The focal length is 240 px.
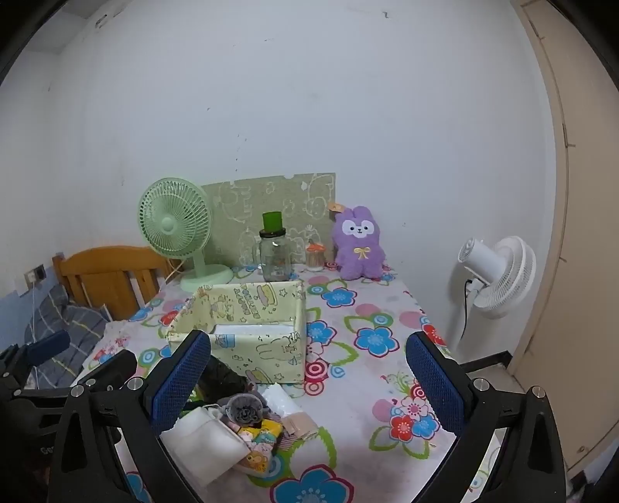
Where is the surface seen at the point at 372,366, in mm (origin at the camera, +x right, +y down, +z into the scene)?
(102, 158, 341)

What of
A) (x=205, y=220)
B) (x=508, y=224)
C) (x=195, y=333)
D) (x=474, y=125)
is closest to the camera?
(x=195, y=333)

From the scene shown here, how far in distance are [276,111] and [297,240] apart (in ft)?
1.368

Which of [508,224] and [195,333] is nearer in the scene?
[195,333]

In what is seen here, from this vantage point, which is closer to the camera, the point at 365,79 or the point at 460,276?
the point at 365,79

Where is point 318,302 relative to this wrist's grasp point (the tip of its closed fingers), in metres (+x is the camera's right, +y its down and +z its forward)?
(0.023, 0.048, 0.410)

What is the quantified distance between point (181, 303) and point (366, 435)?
1.747ft

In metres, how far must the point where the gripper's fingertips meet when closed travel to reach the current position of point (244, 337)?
0.180

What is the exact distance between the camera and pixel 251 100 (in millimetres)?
591

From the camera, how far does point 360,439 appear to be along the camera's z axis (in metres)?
0.223

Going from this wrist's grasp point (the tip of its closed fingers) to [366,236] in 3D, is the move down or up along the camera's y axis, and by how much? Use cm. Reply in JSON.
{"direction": "up", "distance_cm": 11.6}

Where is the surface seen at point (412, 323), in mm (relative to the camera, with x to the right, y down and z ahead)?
(208, 115, 429)

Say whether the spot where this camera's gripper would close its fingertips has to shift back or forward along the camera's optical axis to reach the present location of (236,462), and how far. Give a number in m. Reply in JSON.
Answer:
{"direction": "forward", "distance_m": 0.042}

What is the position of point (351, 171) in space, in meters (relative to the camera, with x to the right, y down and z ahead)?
(0.134, -0.286, 0.676)

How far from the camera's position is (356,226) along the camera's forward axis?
0.650 meters

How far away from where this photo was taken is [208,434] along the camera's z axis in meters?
0.192

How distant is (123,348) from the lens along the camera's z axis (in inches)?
14.91

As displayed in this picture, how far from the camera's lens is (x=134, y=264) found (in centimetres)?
75.7

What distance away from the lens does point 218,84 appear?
1.847ft

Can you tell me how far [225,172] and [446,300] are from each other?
93.1 cm

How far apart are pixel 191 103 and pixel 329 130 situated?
1.547 feet

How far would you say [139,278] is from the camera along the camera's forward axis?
2.571ft

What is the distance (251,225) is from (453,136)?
75.6 centimetres

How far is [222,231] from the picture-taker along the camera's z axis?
74.8 cm

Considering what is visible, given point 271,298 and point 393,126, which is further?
point 393,126

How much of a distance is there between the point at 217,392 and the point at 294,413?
10.0 centimetres

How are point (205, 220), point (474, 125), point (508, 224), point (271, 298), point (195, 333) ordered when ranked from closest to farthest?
1. point (195, 333)
2. point (271, 298)
3. point (205, 220)
4. point (474, 125)
5. point (508, 224)
